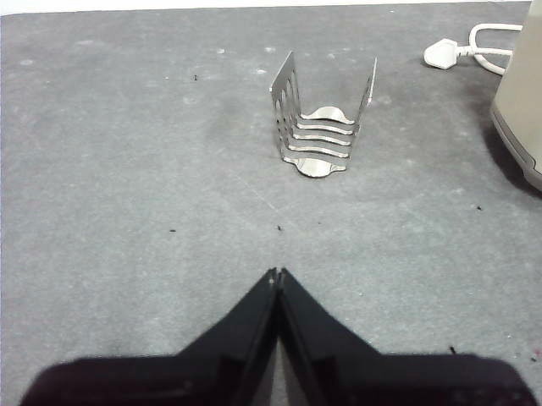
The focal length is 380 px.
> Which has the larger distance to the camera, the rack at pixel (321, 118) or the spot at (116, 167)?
The rack at pixel (321, 118) is more distant.
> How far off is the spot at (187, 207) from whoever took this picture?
The camera is 27.5 centimetres from the spot at (187, 207).
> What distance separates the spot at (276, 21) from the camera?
The camera is 59.1 centimetres from the spot at (276, 21).
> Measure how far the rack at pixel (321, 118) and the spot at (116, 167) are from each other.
That's roughly 18.9 centimetres.
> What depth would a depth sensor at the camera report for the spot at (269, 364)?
Depth: 10.7 centimetres.
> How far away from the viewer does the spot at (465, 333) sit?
20.4 centimetres, roughly.
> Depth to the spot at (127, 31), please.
Somewhere near 55.0 centimetres.
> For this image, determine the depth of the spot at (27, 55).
Estimated at 48.5 centimetres.
